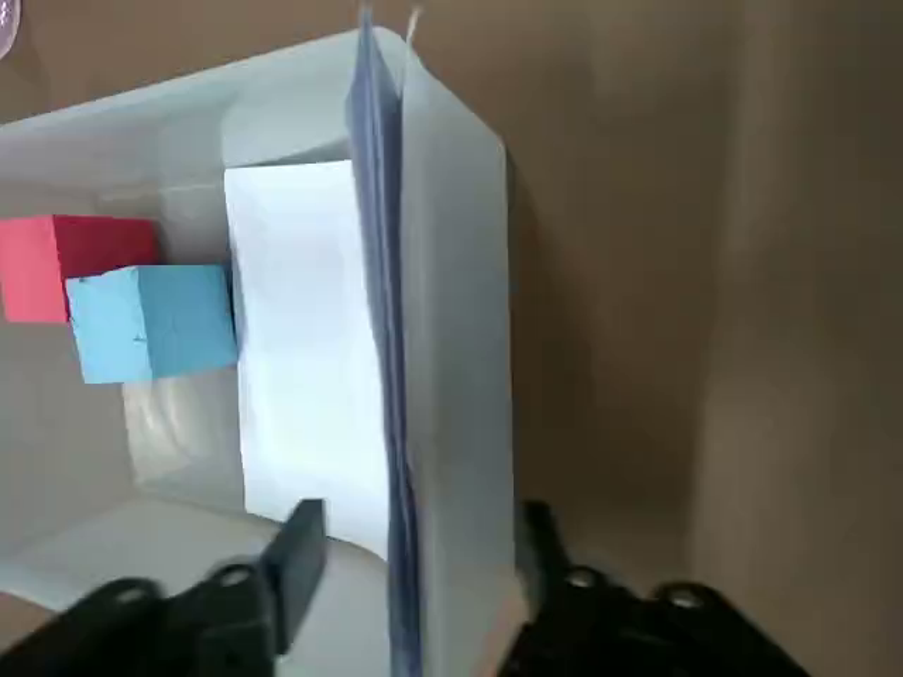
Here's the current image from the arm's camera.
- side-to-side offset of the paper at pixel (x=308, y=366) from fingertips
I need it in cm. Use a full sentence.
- Seen from the wrist camera, the paper at pixel (x=308, y=366) is offset from the fingertips by 7.8 centimeters to the left.
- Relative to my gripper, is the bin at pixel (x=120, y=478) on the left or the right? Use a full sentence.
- To center on the bin at pixel (x=120, y=478), the arm must translate left.
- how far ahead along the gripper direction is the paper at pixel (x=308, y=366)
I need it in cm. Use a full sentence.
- The axial distance from the jaws to the paper at pixel (x=308, y=366) is 16.2 centimeters.
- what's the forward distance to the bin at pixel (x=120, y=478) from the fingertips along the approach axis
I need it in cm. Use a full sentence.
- Depth-wise, along the approach, the bin at pixel (x=120, y=478) lies in front of the fingers by 22.8 centimeters.
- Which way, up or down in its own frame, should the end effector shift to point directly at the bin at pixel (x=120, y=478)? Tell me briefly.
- Move the gripper down.
